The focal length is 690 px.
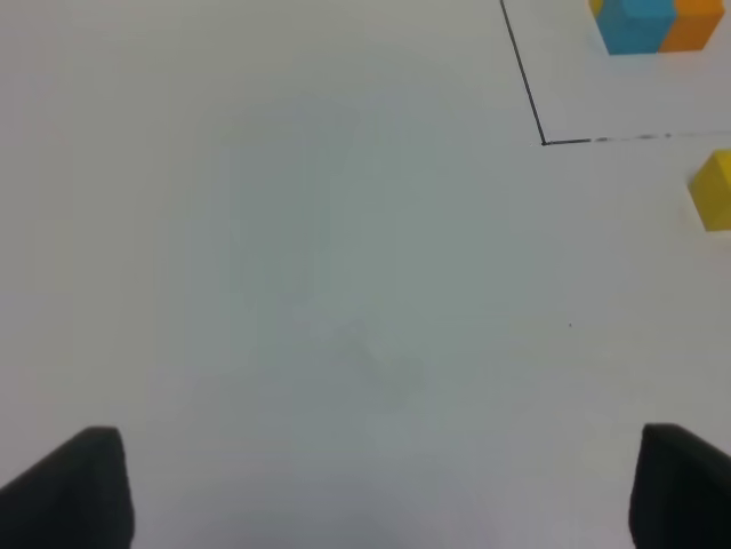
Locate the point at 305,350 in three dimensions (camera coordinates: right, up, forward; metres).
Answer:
(-0.035, -0.048, 0.417)

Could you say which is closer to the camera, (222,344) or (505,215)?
(222,344)

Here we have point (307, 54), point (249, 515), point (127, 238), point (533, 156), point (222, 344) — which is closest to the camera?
point (249, 515)

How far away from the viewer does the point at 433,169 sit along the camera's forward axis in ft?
1.56

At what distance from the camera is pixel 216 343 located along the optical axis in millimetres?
419

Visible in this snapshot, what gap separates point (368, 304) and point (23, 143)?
26.7 cm

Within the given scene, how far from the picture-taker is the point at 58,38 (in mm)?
528

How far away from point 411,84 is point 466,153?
0.235 feet

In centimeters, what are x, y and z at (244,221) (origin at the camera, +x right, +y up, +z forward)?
(-7.9, 3.3, 45.8)

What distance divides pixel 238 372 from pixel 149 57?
0.846 ft

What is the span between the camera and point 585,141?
489 mm

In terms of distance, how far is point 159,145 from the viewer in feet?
1.59

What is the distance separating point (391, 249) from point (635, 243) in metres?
0.16

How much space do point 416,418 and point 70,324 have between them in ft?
0.71

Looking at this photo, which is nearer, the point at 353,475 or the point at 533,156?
the point at 353,475

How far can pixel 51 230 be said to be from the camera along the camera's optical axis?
45.3 centimetres

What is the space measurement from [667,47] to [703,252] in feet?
0.56

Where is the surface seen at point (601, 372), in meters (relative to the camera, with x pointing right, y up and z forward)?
(0.140, -0.060, 0.413)

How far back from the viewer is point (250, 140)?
0.49 metres

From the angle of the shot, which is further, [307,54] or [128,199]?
[307,54]

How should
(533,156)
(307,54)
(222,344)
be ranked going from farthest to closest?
1. (307,54)
2. (533,156)
3. (222,344)

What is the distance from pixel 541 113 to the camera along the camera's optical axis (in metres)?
0.50

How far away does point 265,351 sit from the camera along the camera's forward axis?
0.42m
